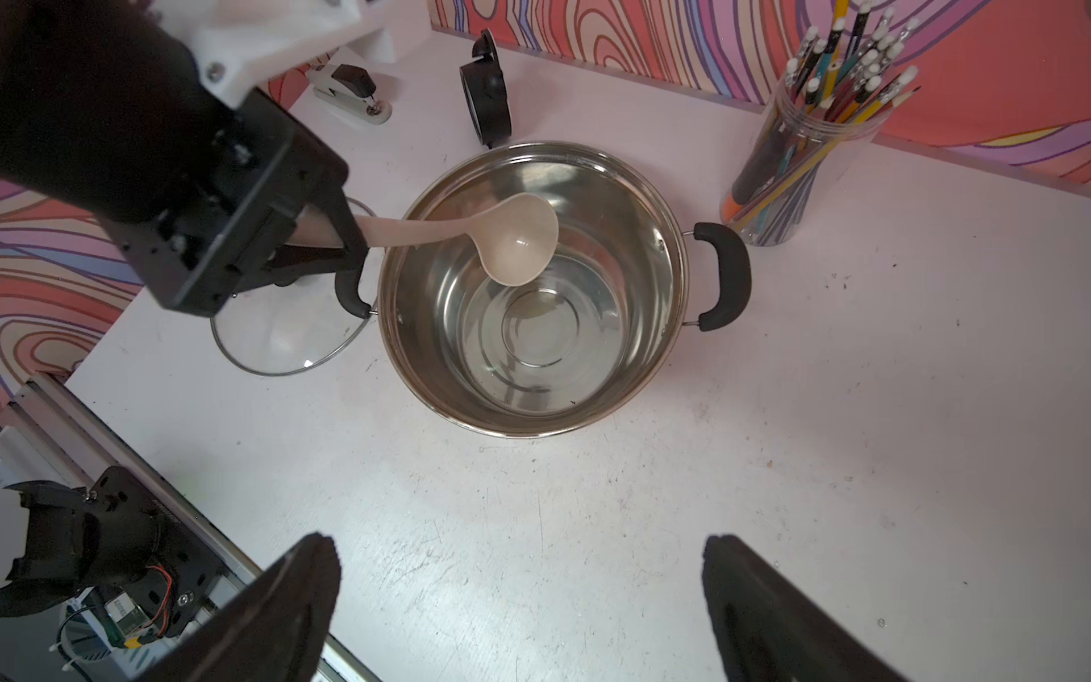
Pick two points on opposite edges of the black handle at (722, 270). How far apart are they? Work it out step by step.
True size ≈ 7.6 cm
Edge pixels: (720, 224), (725, 325)
Size in pixels = √((725 - 720)² + (325 - 224)²) = 101 px
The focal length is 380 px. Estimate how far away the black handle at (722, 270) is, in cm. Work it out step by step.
Distance from the camera = focal length × true size / size in pixels = 380 × 7.6 / 101 = 28.6 cm
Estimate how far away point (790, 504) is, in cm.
34.4
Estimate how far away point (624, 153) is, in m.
0.50
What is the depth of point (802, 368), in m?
0.38
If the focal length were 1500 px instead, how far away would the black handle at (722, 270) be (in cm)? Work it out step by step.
Distance from the camera = focal length × true size / size in pixels = 1500 × 7.6 / 101 = 112.9 cm
